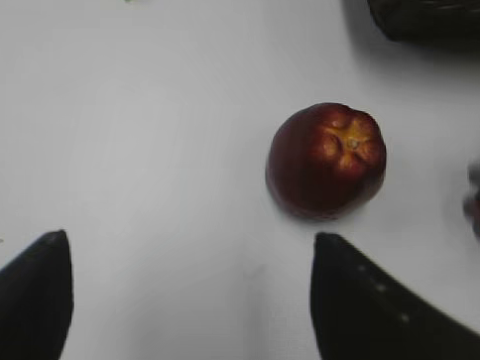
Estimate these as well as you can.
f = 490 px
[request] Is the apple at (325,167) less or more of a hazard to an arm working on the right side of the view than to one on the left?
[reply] more
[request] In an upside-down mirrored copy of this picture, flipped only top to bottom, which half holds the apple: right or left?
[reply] right
